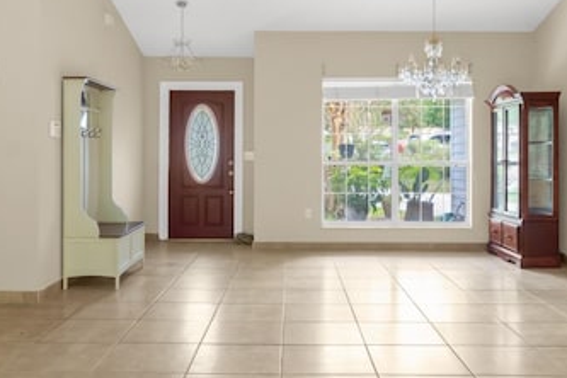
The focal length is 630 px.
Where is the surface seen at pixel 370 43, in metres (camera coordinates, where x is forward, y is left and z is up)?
(7.66, -1.08, 1.81)

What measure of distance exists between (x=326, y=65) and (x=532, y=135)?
8.27 feet

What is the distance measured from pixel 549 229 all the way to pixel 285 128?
3177 millimetres

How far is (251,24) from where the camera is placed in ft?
24.3

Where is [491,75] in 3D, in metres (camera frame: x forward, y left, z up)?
(7.65, -2.56, 1.40)

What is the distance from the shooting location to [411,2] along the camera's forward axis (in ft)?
22.5

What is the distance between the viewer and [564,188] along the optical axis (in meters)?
6.89

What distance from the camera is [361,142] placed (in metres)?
8.00

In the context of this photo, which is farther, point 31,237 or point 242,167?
point 242,167

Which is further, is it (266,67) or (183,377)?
(266,67)

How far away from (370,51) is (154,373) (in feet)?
17.1

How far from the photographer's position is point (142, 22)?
7.40m

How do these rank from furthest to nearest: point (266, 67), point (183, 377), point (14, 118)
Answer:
point (266, 67) > point (14, 118) > point (183, 377)

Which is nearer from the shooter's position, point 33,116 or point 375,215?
point 33,116

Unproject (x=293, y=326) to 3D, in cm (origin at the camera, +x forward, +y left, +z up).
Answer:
(455, -7, -95)

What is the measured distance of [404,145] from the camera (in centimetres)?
800

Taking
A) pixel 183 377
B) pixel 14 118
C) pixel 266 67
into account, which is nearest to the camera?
pixel 183 377

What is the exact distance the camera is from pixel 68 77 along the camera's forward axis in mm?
5509

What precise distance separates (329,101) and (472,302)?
3.45 meters

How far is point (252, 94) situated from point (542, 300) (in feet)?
15.1

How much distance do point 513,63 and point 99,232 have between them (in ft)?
17.3

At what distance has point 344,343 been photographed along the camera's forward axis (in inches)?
164

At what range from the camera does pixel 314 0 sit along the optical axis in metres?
6.81
